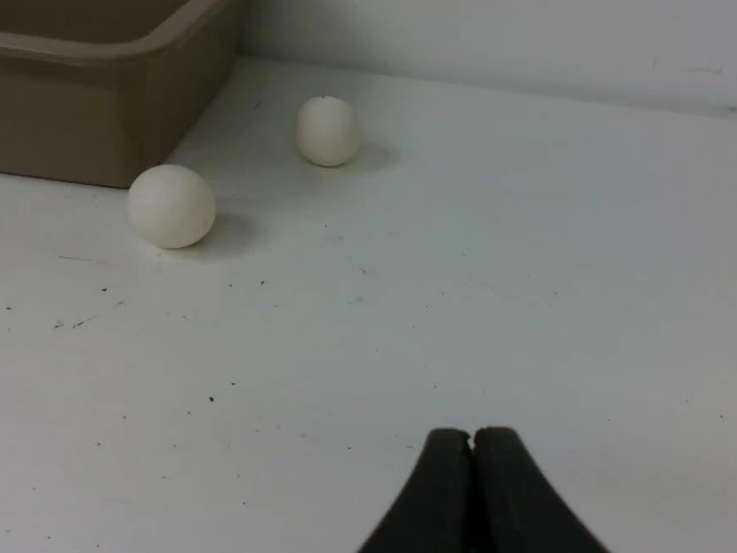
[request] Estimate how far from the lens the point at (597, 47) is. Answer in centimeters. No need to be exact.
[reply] 55 centimeters
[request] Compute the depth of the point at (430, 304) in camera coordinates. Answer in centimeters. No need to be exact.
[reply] 37 centimeters
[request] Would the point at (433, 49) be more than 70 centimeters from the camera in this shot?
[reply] No
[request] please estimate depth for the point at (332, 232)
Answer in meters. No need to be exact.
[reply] 0.42 meters
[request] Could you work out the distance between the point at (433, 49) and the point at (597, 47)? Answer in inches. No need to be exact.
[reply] 5 inches
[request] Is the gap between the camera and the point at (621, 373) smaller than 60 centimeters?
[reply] Yes
